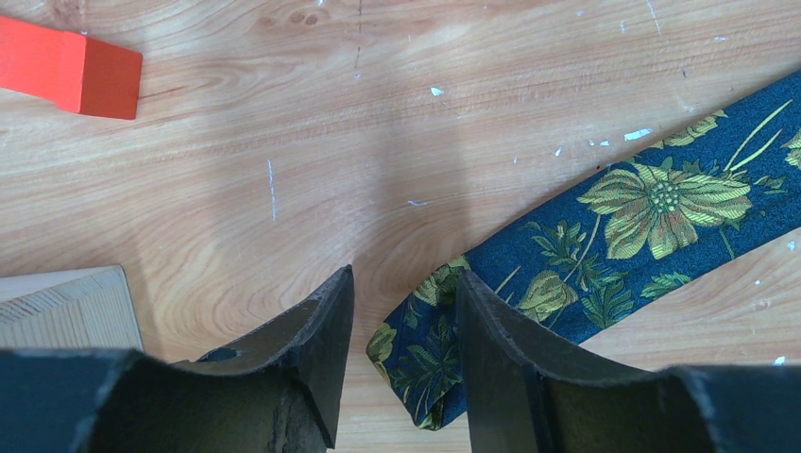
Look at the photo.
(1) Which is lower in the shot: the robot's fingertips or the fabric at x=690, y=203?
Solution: the robot's fingertips
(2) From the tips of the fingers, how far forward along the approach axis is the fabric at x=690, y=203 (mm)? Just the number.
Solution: 11
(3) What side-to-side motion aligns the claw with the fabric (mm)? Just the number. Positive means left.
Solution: -95
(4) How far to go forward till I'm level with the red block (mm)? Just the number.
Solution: 43
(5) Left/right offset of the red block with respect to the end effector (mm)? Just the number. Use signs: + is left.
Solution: 110
